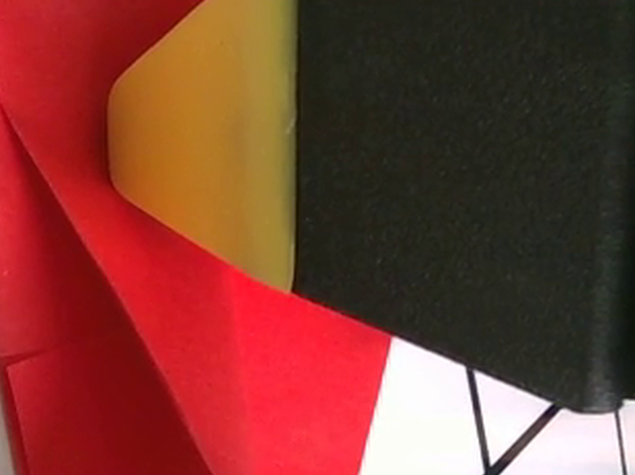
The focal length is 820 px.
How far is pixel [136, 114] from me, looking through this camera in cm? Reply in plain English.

From where the picture was taken, pixel [136, 114] is about 10.4 cm away.

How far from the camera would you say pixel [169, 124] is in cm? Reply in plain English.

From the viewpoint of this photo, pixel [169, 124] is 9.7 cm away.

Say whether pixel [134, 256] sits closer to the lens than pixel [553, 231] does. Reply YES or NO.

NO

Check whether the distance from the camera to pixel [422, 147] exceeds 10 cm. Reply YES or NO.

NO

